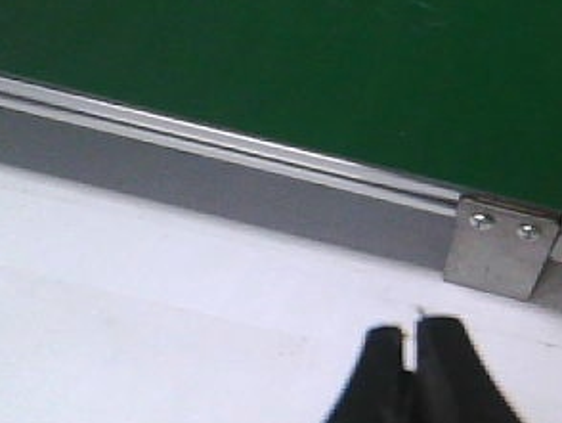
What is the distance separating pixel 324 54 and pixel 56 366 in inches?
5.72

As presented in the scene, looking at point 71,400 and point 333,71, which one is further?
point 71,400

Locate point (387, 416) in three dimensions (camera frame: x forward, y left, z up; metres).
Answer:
(0.090, -0.010, -0.019)

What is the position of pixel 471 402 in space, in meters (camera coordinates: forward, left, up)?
(0.091, -0.018, -0.018)

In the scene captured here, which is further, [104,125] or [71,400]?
[71,400]

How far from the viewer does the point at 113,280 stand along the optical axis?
0.365 meters

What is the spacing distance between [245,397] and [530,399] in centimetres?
10.1

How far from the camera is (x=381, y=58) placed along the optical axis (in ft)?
1.034

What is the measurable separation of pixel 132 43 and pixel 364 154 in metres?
0.088

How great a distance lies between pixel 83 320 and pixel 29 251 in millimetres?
36

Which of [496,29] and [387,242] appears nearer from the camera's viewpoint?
[496,29]

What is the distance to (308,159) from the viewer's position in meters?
0.304

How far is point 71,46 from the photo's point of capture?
12.76 inches

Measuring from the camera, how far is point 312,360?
34.6 cm

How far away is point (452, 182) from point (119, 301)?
0.449 ft

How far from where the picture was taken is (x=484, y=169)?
0.295m

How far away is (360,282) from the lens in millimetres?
357

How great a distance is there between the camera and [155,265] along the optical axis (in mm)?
366

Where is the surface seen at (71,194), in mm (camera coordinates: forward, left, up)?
(381, 80, 7)

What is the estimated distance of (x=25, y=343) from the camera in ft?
1.171

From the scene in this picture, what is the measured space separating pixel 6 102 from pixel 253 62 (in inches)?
3.29
